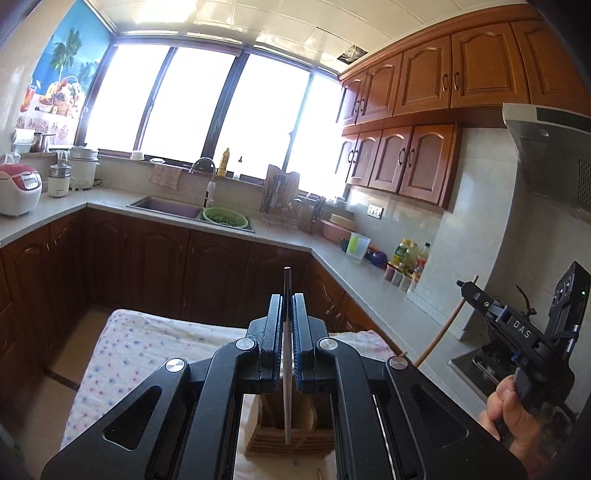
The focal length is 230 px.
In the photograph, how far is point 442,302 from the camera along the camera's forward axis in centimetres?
77.0

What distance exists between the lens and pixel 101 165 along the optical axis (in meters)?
1.341

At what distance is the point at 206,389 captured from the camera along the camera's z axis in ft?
0.170

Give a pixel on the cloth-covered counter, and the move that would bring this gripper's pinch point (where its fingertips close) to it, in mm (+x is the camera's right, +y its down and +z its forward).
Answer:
[147, 343], offset (-297, 185, 265)

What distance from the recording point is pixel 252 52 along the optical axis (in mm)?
1483

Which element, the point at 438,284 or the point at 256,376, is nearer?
the point at 256,376

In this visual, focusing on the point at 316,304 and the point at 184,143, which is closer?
the point at 316,304

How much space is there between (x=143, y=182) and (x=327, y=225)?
4.895ft

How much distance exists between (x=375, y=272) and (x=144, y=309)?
1.473 m

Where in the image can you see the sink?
(166, 207)

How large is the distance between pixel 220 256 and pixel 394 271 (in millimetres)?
968

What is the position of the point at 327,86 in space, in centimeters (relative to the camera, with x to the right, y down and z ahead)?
(40.9, -147.4, 177.3)

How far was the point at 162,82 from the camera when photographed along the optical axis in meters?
1.414

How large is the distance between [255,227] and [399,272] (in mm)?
918

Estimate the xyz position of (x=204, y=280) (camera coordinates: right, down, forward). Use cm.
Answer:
(-47.5, 22.7, 128.3)

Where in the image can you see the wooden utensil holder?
[294, 443]

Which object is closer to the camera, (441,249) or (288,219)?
(441,249)

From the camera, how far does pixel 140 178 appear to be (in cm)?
146.8

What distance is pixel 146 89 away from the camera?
1.379 meters

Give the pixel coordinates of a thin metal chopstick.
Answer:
[287,354]

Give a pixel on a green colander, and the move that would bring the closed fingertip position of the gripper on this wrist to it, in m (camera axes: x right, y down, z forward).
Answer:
(225, 216), offset (-0.381, -0.203, 1.313)

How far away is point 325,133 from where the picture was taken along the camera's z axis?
191.1 cm
